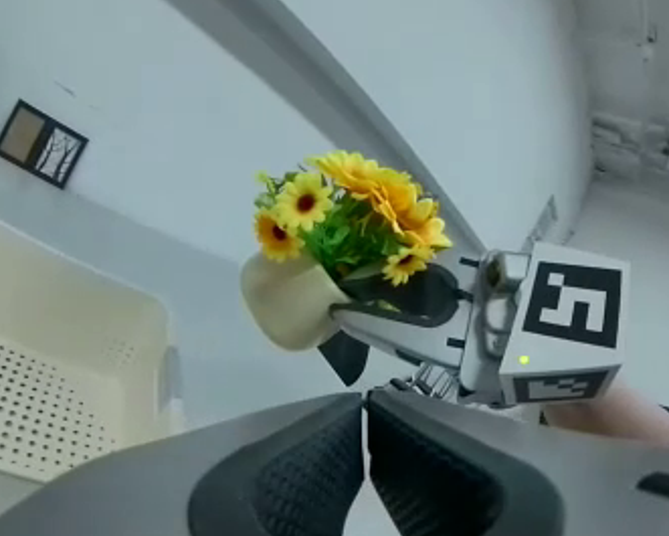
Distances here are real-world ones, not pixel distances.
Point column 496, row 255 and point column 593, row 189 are 10.8 ft apart.
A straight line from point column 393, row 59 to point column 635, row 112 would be 6.9 ft long.
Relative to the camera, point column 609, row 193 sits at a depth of 7.2 ft.
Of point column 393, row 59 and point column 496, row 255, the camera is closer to point column 496, row 255.
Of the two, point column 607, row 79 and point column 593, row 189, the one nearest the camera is point column 607, row 79.
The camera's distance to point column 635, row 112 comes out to 4.7 ft.
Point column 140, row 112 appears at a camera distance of 2.3 ft.
